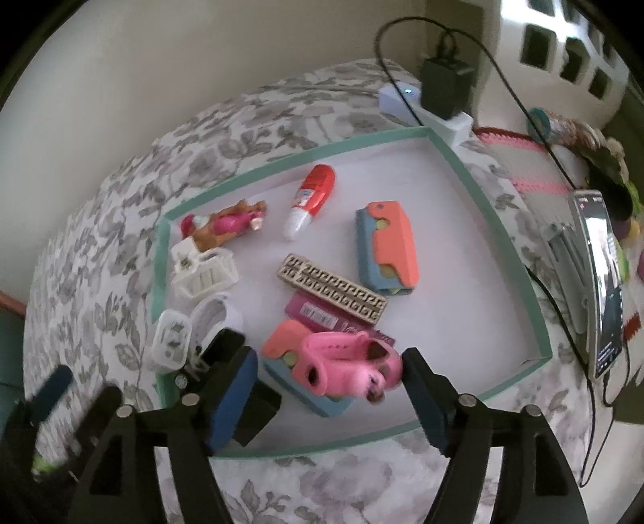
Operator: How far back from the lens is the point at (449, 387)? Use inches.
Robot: 3.1 inches
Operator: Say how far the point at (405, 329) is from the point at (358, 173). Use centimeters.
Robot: 15.1 centimeters
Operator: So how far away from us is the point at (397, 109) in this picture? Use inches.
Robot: 9.3 inches
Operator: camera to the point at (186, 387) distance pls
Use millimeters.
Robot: 151 millimeters
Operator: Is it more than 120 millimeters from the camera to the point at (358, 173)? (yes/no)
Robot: yes
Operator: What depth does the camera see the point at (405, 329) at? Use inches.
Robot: 6.6 inches
